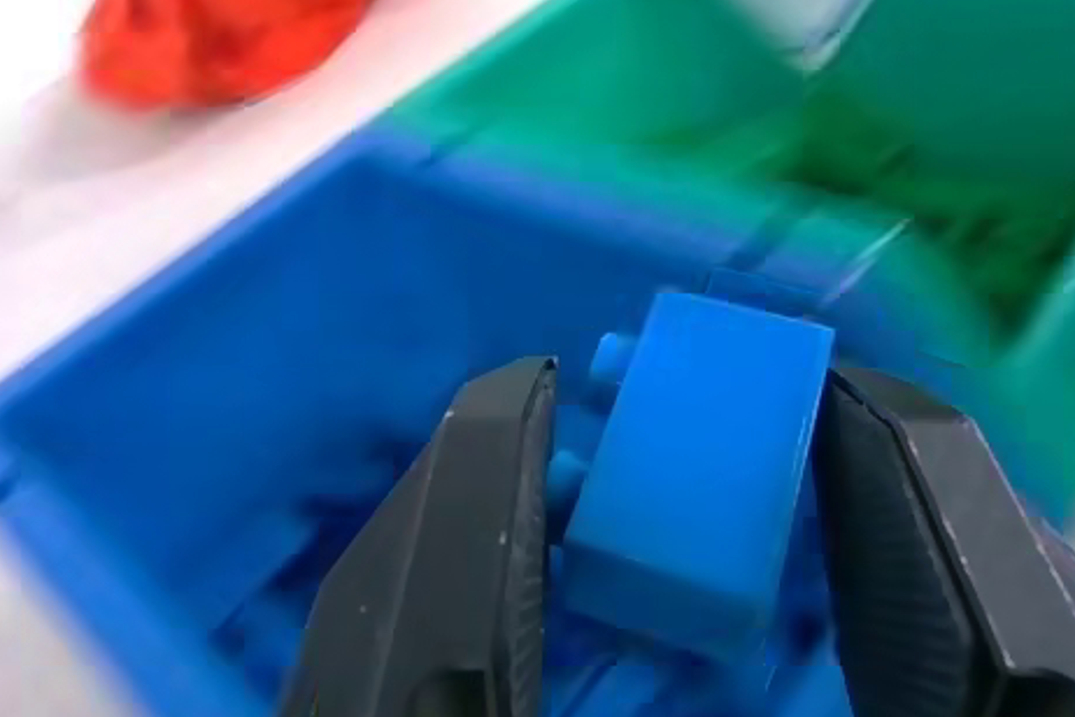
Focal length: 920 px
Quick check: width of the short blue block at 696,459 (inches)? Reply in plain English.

The width across the short blue block at 696,459 works out to 0.8 in.

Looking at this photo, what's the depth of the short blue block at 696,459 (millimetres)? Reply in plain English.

Seen from the camera, the short blue block at 696,459 lies at a depth of 85 mm.

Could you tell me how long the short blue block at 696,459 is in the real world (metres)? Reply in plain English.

From one end to the other, the short blue block at 696,459 is roughly 0.035 m.

